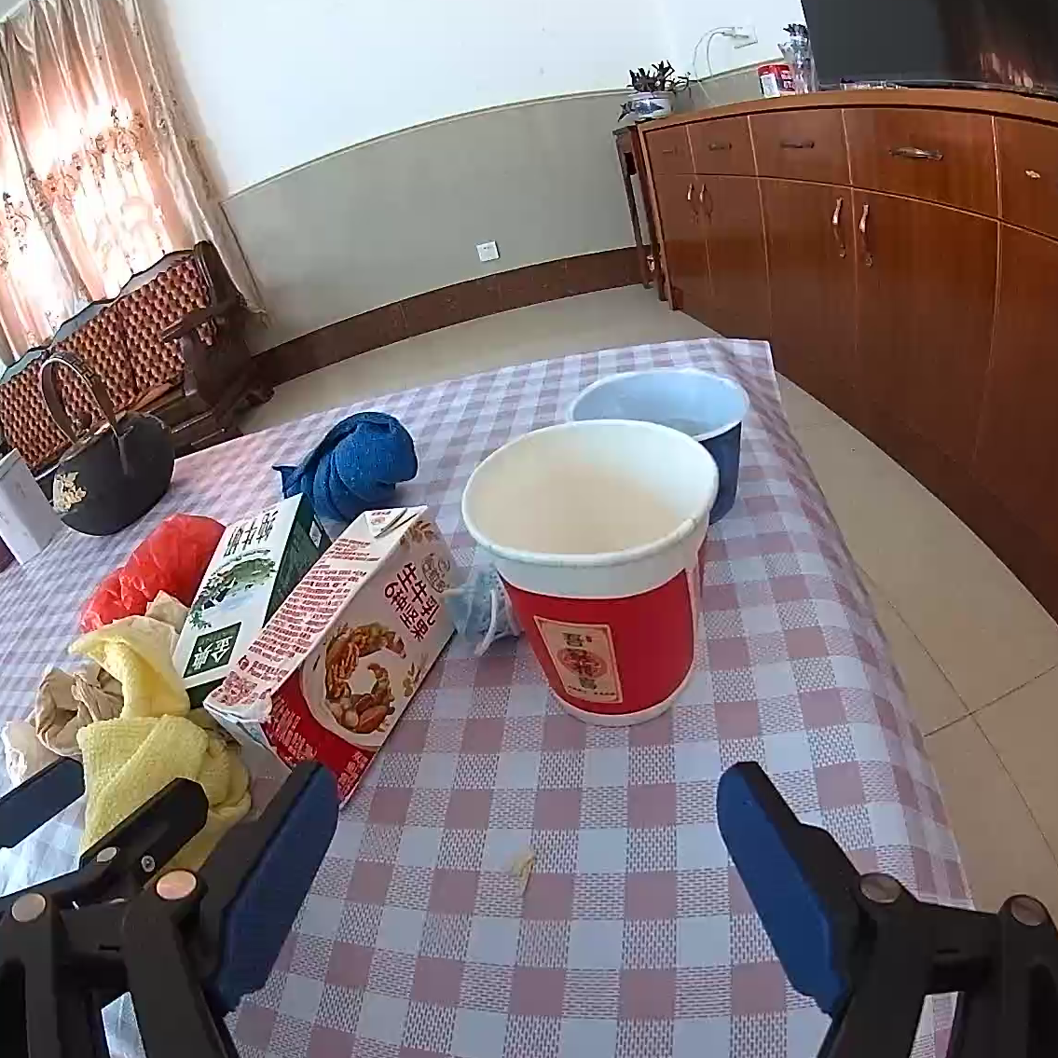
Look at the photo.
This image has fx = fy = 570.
Is the blue cup at column 693, row 402 lost if only the right half of the frame is kept?

no

Sorting items by how far they are from the camera, closest first, does the red paper cup at column 589, row 515 come after the blue cup at column 693, row 402?

no

Which would a tape measure from the camera show a bigger reading for, the blue cup at column 693, row 402 or the red paper cup at column 589, row 515?

the blue cup

If this image were displayed normally, would the blue cup at column 693, row 402 show up on the right or left half?

right

